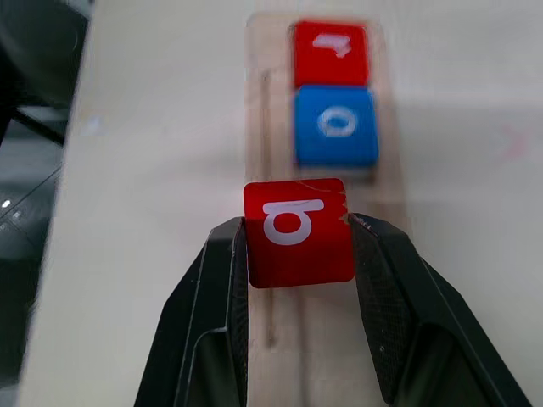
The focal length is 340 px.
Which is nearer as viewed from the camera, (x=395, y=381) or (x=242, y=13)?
(x=395, y=381)

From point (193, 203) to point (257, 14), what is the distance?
9.0 centimetres

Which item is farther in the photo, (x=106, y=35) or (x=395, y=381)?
(x=106, y=35)

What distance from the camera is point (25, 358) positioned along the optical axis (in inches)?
4.31

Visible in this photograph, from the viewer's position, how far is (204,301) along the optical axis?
6.3 centimetres

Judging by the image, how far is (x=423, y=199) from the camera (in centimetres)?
12.9

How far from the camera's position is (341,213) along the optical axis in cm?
9.8

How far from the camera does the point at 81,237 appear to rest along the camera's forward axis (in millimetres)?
120

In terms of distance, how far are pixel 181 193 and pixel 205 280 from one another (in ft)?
0.211

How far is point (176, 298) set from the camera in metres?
0.065

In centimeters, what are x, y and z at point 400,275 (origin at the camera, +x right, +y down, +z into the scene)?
(2.7, 1.4, 6.6)

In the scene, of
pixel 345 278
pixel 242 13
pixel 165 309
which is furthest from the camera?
pixel 242 13

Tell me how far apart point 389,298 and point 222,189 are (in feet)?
0.250

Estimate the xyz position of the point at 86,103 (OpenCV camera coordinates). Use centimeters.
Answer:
(-7.3, -4.0, 13.4)

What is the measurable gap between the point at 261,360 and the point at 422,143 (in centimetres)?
10.4

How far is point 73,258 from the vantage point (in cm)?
11.8

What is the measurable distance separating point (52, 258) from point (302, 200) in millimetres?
91

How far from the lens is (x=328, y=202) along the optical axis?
9.9 centimetres

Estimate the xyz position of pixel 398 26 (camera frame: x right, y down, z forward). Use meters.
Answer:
(0.060, -0.080, 0.151)

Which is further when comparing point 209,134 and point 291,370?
point 209,134

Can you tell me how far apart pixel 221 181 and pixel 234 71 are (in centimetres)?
4.9

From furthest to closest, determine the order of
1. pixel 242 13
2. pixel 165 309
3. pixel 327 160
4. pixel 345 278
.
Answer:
1. pixel 242 13
2. pixel 327 160
3. pixel 345 278
4. pixel 165 309

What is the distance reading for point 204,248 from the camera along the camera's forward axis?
7.7cm
